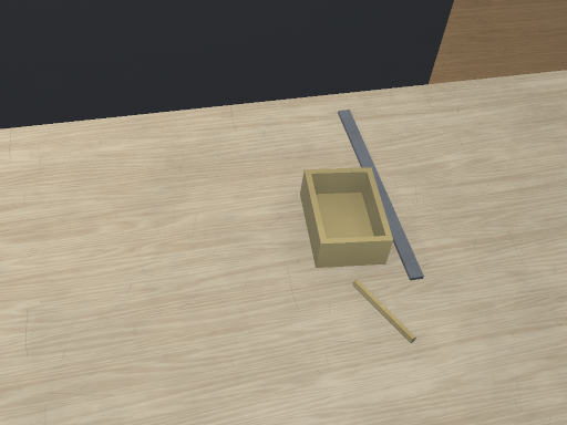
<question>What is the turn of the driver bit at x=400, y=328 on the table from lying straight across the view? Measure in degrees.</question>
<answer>51°.</answer>
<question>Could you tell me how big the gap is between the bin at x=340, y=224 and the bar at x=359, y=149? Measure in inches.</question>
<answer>0.3 inches.</answer>
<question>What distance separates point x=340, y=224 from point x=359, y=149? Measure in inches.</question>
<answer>4.4 inches.</answer>
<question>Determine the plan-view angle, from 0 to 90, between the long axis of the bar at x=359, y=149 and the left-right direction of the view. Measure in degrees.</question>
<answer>76°.</answer>
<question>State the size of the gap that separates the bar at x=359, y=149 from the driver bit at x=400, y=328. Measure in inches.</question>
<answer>1.7 inches.</answer>
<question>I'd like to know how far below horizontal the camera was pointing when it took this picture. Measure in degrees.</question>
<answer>48°.</answer>
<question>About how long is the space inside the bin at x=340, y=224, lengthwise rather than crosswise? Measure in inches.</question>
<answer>3.2 inches.</answer>
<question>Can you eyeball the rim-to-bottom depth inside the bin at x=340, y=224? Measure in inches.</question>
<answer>1.2 inches.</answer>
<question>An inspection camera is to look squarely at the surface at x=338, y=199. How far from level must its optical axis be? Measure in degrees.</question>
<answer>90°.</answer>
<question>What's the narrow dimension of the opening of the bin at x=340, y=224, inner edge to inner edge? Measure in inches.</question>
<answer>2.2 inches.</answer>
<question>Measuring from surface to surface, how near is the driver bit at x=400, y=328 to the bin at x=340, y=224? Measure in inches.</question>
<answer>0.8 inches.</answer>
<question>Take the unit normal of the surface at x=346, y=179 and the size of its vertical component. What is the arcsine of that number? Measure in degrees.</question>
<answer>0°.</answer>
